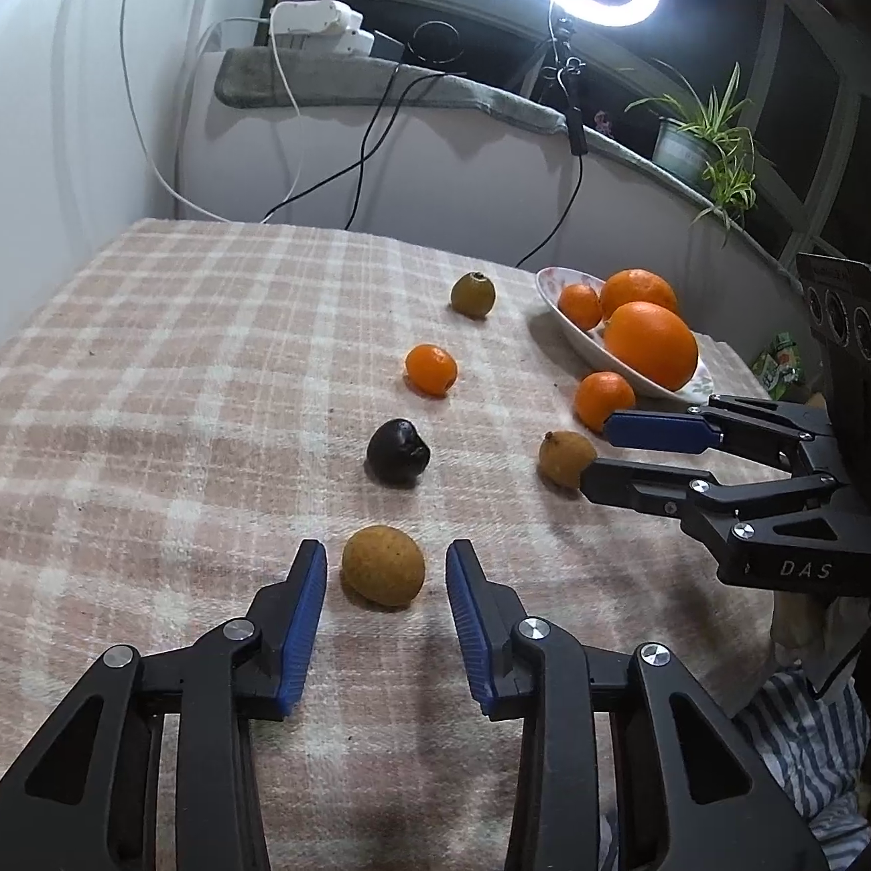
If you slide a card upward over the picture from the bottom, which of the green-brown fruit seen at [472, 293] or the brown round fruit seen at [383, 565] disappears sooner? The brown round fruit
If the brown round fruit seen at [383, 565] and the green-brown fruit seen at [472, 293] swapped places, would the brown round fruit seen at [383, 565] look bigger to the camera afterward? No
